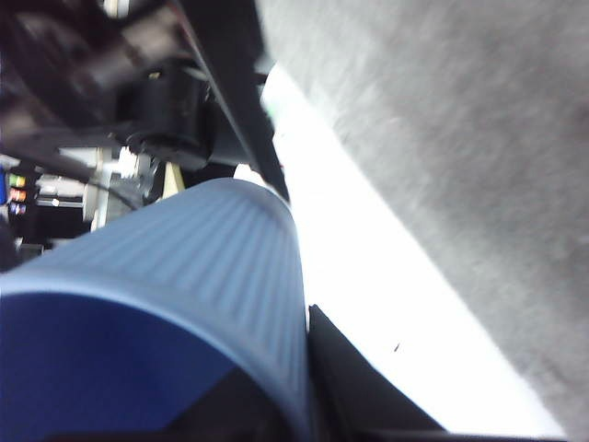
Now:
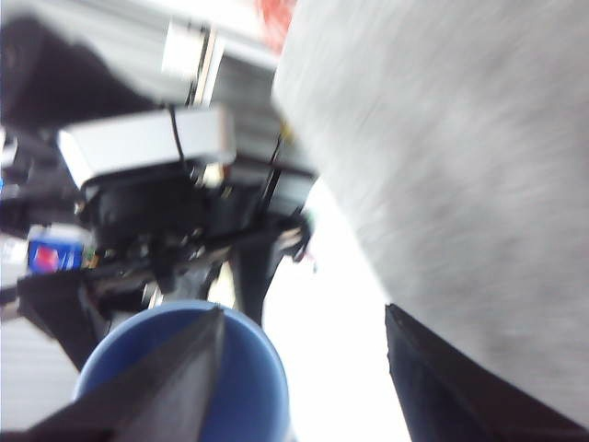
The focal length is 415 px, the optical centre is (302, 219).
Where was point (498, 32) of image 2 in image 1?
out of view
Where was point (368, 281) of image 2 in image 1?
[356, 185]
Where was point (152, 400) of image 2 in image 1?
on the gripper
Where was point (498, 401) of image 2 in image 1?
on the gripper
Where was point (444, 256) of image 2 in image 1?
[471, 139]
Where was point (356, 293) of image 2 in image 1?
[340, 202]
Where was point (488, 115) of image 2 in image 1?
out of view
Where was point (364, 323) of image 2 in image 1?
[354, 237]
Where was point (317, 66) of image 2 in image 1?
out of view
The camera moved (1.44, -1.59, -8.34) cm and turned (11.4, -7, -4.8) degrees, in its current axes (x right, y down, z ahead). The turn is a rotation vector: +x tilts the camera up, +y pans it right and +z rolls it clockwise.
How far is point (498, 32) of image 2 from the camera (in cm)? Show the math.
Match in image 1: out of view, so can't triangulate
Depth ≈ 27.7 cm
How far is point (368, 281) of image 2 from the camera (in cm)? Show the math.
Match in image 1: (356, 185)
Lens distortion: small
Without the rotation = (356, 185) rotated by (-11.4, 7, 4.8) degrees = (408, 275)
Shift in x = 408 − 368 = 40 px
Pixels from centre = 408 − 302 = 106 px
Depth = (focal length × move right − pixels from centre × move ahead) / shift = (415 × 1.44 − 106 × (-8.34)) / 40 = (597.6 − (-884.04)) / 40 = 1481.64 / 40 = 37.0 cm
